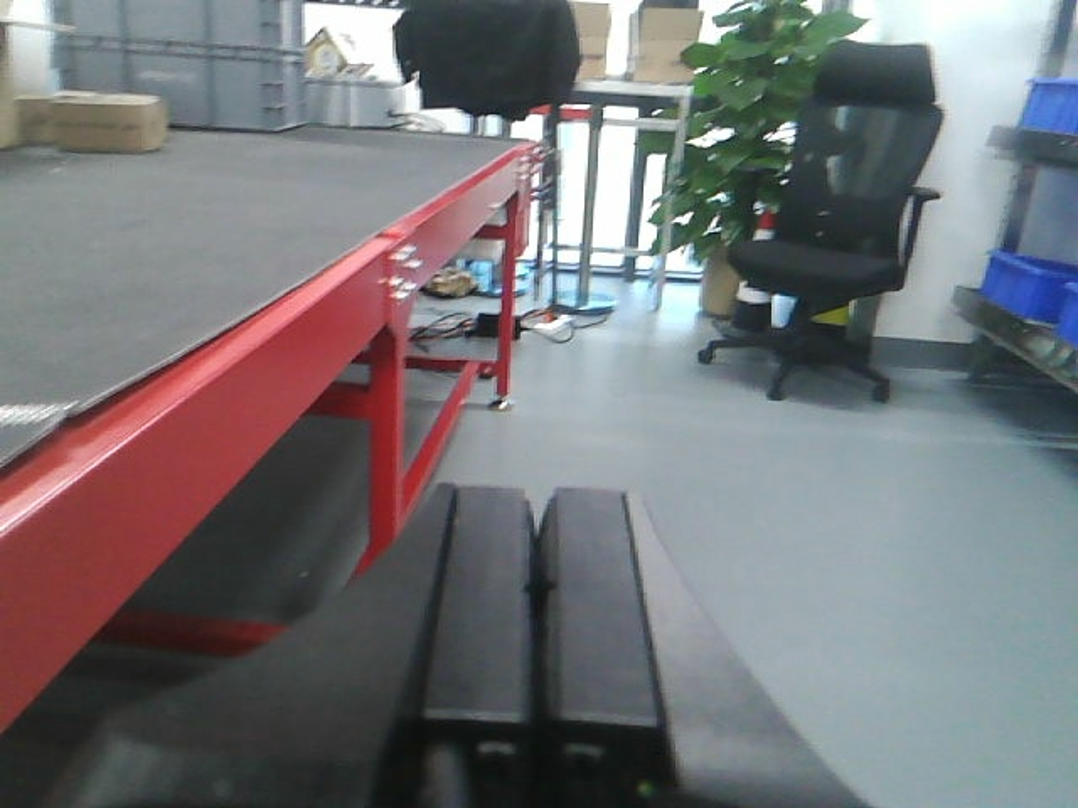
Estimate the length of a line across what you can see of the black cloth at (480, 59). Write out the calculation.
Actual span ≈ 58.0 cm
Edges: (398, 59), (580, 59)
Apparent span = 580 - 398 = 182 px
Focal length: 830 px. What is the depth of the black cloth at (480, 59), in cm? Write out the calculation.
Distance from the camera = focal length * actual span / apparent span = 830 * 58.0 / 182 = 264.5 cm
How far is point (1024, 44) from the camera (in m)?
2.804
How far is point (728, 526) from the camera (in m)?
1.950
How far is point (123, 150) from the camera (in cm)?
174.3
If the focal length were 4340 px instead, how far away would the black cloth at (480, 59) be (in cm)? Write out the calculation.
Distance from the camera = focal length * actual span / apparent span = 4340 * 58.0 / 182 = 1383.1 cm
